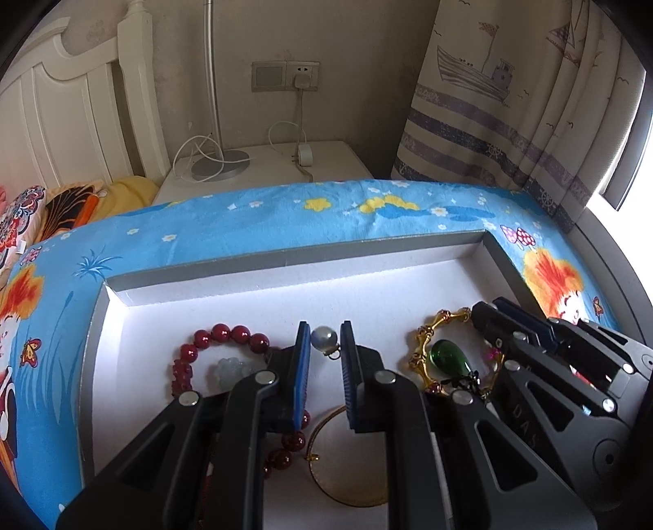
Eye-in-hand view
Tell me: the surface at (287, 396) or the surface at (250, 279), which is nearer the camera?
The surface at (287, 396) is closer.
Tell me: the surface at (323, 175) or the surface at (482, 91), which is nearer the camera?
The surface at (482, 91) is closer.
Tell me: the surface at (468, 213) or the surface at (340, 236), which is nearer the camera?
The surface at (340, 236) is closer.
